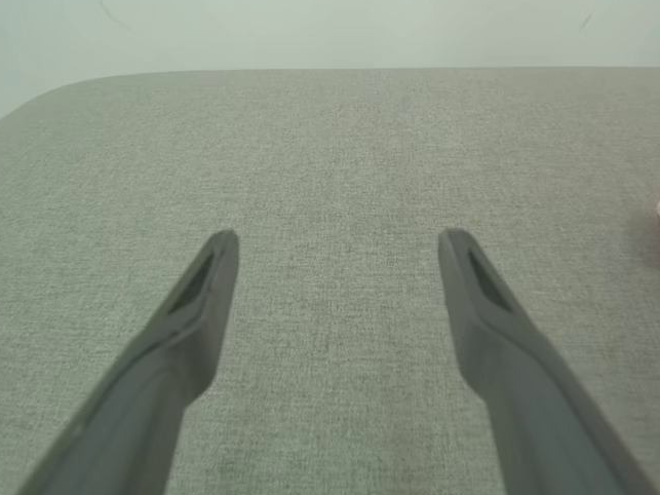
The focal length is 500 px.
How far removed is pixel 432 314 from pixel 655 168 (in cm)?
17.6

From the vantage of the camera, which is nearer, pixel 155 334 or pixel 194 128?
pixel 155 334

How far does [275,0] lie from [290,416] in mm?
553

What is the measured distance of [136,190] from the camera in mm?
301

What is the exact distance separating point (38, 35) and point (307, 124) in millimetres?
512

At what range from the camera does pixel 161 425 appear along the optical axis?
0.07m

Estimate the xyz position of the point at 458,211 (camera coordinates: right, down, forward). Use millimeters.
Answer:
(68, -19, 262)

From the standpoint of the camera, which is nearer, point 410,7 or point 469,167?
point 469,167

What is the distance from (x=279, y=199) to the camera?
28.1cm

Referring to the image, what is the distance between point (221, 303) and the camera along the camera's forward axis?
0.10 metres

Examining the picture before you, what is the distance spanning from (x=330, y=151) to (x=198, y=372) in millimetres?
245

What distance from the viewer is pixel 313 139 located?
1.086ft

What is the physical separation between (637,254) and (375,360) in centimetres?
13.8

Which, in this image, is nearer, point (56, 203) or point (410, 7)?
point (56, 203)

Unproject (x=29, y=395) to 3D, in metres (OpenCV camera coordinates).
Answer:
(-0.122, 0.060, 0.203)

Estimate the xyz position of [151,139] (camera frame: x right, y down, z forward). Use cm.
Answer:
(-12.7, -7.7, 35.2)

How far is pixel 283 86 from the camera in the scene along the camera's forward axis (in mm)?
419

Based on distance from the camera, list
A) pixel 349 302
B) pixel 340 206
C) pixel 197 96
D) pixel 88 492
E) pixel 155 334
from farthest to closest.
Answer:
1. pixel 197 96
2. pixel 340 206
3. pixel 349 302
4. pixel 155 334
5. pixel 88 492

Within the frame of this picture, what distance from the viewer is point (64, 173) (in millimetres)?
329

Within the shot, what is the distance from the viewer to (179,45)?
641mm

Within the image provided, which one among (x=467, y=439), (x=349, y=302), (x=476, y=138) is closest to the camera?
(x=467, y=439)

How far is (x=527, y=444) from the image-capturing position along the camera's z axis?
0.234 ft

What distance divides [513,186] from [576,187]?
0.112 ft
